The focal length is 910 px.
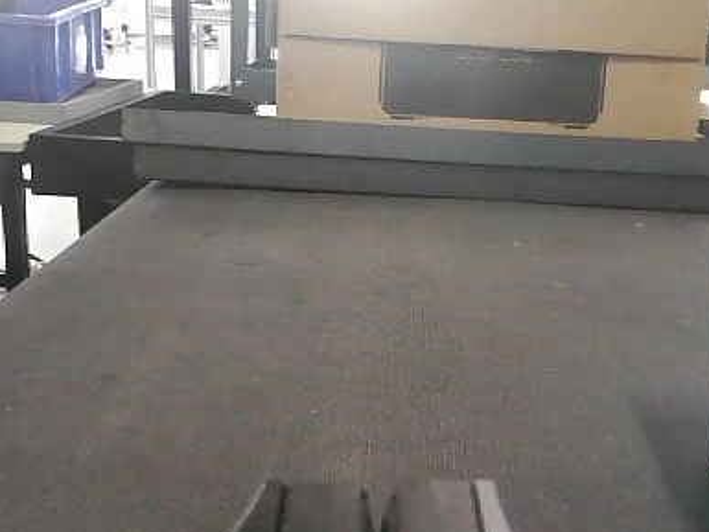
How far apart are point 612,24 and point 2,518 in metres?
0.80

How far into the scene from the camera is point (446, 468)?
44.9 cm

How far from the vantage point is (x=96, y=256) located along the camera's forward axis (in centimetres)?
77.3

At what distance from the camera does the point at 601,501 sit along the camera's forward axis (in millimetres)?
424

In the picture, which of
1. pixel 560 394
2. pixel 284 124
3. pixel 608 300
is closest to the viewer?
pixel 560 394

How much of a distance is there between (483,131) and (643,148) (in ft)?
0.56

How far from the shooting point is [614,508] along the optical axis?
0.42 m

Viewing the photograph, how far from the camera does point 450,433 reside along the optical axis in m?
0.49

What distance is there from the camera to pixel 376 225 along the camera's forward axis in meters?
0.89

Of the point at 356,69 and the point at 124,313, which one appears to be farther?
the point at 356,69

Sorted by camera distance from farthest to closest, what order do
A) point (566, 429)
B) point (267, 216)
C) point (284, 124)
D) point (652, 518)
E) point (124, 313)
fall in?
point (284, 124) > point (267, 216) > point (124, 313) > point (566, 429) > point (652, 518)

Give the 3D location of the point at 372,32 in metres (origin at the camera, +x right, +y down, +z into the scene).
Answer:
(0.019, -0.247, 0.972)

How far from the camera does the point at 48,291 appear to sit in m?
0.69

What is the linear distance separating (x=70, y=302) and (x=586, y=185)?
0.57m

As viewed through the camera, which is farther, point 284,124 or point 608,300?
point 284,124

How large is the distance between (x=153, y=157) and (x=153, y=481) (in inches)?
24.33

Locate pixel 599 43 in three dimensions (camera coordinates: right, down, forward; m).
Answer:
(0.260, -0.237, 0.977)

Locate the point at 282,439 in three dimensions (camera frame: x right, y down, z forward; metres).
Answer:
(-0.038, 0.091, 0.479)

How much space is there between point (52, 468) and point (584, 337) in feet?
1.19

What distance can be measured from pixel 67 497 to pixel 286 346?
202 millimetres

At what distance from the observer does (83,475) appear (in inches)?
17.26

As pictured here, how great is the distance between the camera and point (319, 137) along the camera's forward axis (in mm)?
979

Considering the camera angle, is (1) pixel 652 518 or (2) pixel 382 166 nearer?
(1) pixel 652 518
